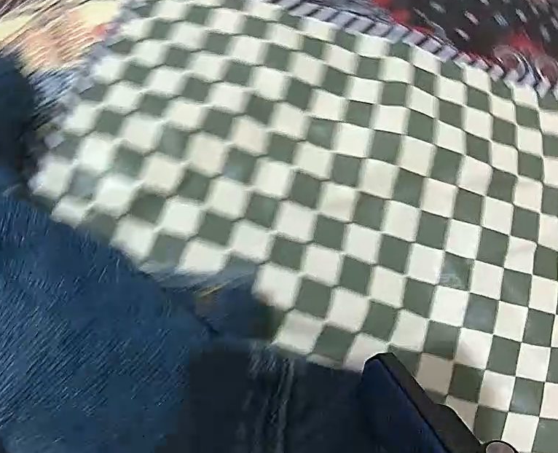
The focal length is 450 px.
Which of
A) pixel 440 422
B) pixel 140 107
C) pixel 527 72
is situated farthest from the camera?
pixel 527 72

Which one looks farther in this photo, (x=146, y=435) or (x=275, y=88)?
(x=275, y=88)

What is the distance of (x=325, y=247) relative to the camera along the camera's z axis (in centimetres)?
17.4

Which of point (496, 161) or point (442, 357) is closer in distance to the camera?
point (442, 357)

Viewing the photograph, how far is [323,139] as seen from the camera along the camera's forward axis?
0.19 m

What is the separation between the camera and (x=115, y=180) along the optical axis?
167 mm

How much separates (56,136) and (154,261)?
2.83 inches

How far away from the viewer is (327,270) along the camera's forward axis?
0.17m

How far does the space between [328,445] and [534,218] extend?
0.437 ft

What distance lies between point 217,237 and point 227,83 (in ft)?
0.22

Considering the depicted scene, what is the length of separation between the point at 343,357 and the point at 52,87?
172mm

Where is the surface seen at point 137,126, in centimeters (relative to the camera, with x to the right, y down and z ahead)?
(-5.7, -4.2, 17.5)

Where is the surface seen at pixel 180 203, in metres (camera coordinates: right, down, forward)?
(-0.037, -0.009, 0.168)

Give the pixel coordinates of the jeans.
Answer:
(48, 289)

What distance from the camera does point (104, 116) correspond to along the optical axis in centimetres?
17.5

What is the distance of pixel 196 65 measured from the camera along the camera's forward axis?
0.19 m

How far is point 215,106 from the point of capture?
0.18m

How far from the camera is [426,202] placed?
0.18 metres
